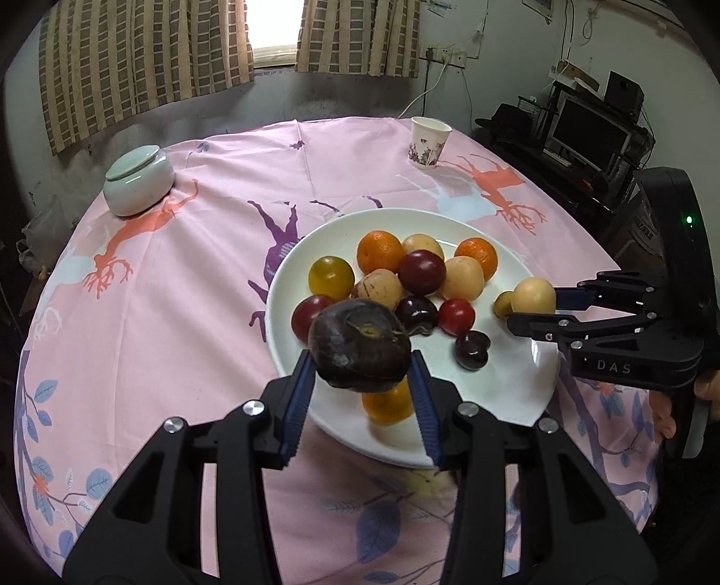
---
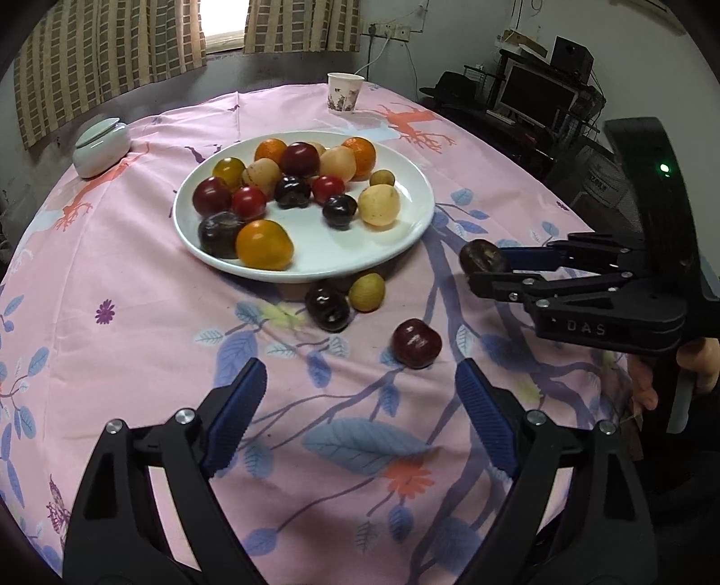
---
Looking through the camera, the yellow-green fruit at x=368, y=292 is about 18.9 centimetres away.
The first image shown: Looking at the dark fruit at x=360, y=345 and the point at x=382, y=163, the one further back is the point at x=382, y=163.
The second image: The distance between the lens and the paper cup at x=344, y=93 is 43.0 centimetres.
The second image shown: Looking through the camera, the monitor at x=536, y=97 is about 96.7 centimetres away.
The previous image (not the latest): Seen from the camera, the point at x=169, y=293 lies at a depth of 23.7 centimetres.
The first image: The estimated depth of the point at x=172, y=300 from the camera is 23.2 centimetres.
